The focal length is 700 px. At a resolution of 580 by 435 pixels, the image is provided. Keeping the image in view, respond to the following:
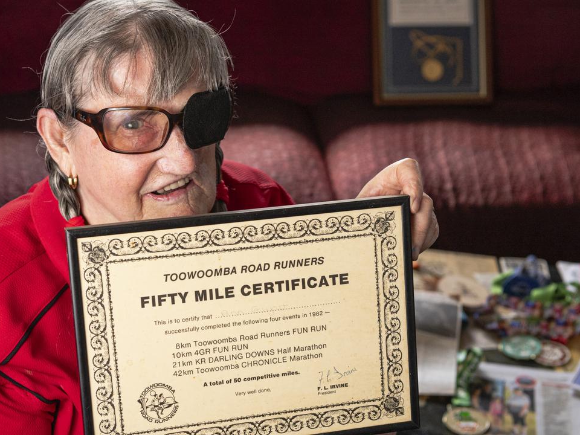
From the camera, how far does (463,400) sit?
4.78 ft

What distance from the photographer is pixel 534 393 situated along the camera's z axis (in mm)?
1474

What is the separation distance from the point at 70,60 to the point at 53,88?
6 centimetres

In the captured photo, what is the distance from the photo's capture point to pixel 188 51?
1005mm

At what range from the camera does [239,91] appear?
259 cm

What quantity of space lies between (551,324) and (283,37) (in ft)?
4.76

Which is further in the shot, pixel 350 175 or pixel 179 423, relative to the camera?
pixel 350 175

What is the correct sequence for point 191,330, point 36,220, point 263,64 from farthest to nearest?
1. point 263,64
2. point 36,220
3. point 191,330

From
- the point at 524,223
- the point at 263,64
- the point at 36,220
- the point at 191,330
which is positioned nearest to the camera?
the point at 191,330

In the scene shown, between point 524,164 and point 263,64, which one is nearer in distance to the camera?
point 524,164

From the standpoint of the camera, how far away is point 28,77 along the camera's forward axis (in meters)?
2.47

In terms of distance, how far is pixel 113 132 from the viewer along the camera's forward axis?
98 centimetres

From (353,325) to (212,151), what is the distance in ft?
1.20

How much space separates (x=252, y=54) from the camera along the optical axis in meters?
2.57

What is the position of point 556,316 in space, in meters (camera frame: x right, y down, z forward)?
(0.62, 0.23, 1.64)

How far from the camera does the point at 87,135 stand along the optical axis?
1.02m

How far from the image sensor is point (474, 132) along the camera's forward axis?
2.32 meters

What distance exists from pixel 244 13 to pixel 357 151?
2.32ft

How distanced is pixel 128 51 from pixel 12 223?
1.10 ft

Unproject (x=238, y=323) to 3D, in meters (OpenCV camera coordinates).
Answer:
(-0.07, 0.14, 0.90)

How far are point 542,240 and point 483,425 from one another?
918mm

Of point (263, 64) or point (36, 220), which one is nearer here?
point (36, 220)

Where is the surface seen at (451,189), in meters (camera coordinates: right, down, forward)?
(0.48, -0.08, 2.11)
